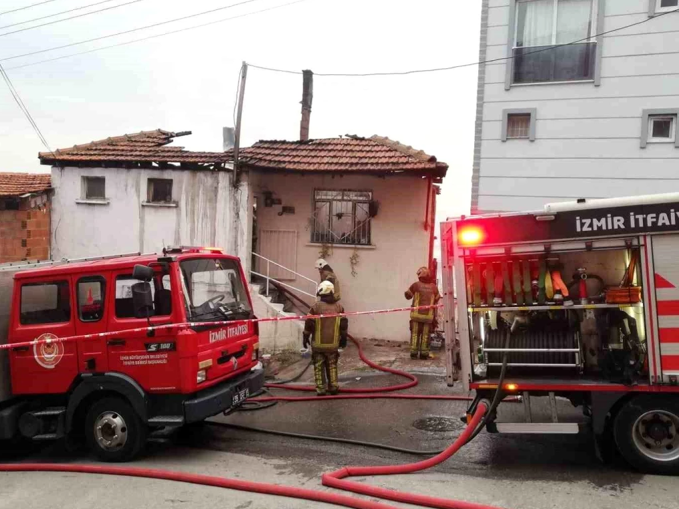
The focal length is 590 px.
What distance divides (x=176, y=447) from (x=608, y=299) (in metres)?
5.10

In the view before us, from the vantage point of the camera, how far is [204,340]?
20.9 feet

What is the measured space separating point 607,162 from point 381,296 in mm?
5380

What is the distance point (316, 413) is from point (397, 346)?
4.83 m

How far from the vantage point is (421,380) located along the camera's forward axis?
978 cm

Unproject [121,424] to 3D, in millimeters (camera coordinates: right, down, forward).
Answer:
(-2400, 1869, 6358)

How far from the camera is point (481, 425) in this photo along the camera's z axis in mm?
5912

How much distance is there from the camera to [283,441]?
710 centimetres

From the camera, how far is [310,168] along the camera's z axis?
42.0ft

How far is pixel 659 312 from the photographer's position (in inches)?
221

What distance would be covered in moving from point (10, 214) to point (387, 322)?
8774 mm

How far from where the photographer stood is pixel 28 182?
1401 cm

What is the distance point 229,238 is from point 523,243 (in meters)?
8.14

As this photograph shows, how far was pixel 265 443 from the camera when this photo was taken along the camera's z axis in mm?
7106

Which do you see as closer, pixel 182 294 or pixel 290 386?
pixel 182 294

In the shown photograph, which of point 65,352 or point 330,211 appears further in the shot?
point 330,211

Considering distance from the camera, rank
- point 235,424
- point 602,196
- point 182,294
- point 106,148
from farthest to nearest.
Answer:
point 106,148, point 602,196, point 235,424, point 182,294

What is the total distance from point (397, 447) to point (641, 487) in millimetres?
2367

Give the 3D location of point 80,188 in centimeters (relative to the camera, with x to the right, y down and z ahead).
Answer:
(-596, -151, 1331)

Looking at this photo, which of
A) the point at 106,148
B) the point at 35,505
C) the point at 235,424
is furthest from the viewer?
the point at 106,148

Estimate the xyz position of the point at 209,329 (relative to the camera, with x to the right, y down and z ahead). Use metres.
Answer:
(-1.44, 0.83, 6.46)

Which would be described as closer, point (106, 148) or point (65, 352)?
point (65, 352)

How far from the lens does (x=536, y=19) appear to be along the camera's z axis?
1207 centimetres
